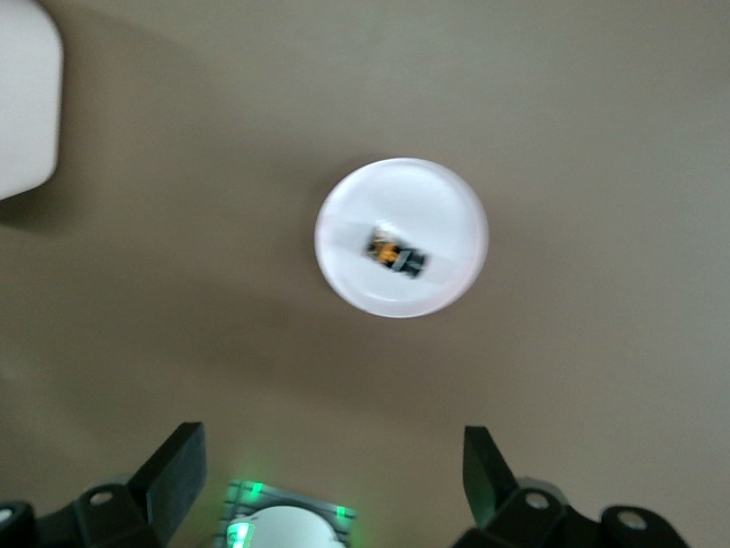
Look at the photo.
Q: Which lateral direction in the image, right or left, should the plate near 452,204 be shifted to align with the gripper?
A: left
Q: Is 20 inches of forward travel too little to carry the fingertips to the point where they line up with the plate near 452,204?
A: no
Q: which way from the switch near 396,252 is the gripper in the image, left or right?
A: left
